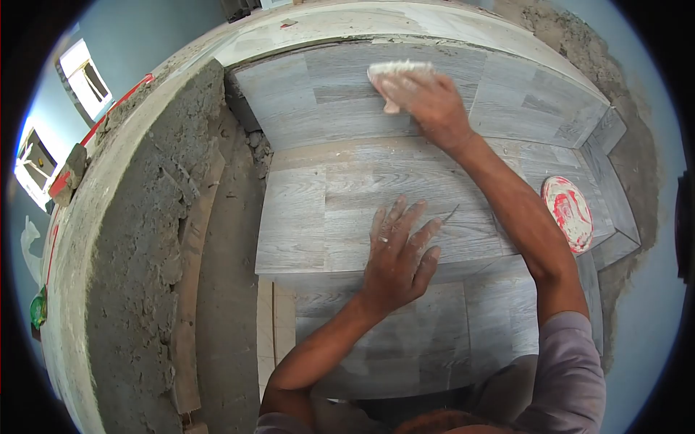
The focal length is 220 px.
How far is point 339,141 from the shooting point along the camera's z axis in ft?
1.390

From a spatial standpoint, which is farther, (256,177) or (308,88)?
(256,177)

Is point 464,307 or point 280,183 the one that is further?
point 464,307

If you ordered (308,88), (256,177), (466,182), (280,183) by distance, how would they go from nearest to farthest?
(308,88)
(466,182)
(280,183)
(256,177)

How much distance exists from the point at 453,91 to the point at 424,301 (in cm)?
42.5

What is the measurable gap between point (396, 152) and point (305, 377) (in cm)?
42.0

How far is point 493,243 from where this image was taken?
30.8 cm

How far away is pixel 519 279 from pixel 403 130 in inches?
18.75

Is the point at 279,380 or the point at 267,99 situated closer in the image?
the point at 279,380

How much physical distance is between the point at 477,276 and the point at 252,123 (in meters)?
0.616

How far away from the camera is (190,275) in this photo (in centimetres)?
20.0

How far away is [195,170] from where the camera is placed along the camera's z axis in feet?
0.684

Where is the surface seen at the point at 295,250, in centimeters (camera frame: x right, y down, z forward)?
(-9.1, 3.7, 33.8)

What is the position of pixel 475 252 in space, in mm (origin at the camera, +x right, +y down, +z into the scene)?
(189, 41, 307)

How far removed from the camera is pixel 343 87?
30.9 cm

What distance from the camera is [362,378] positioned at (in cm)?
41.4

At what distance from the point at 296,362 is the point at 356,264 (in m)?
0.180

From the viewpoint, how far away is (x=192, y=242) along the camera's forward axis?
0.213m

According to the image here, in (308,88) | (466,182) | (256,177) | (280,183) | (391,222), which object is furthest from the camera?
(256,177)

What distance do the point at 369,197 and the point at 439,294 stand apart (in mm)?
291

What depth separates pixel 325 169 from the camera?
0.398m

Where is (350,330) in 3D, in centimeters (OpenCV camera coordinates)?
(-0.4, 14.2, 28.2)

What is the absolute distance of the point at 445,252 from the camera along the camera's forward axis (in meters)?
0.313
